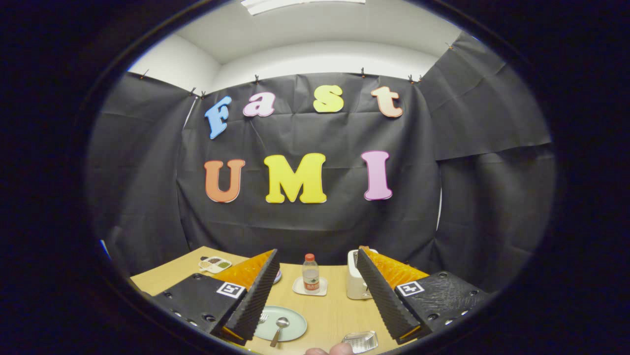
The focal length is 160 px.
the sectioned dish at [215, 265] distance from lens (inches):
22.2
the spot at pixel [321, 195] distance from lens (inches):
33.3
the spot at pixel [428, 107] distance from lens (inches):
30.7
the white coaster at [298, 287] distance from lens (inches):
19.9
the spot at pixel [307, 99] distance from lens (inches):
36.4
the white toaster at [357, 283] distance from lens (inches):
15.2
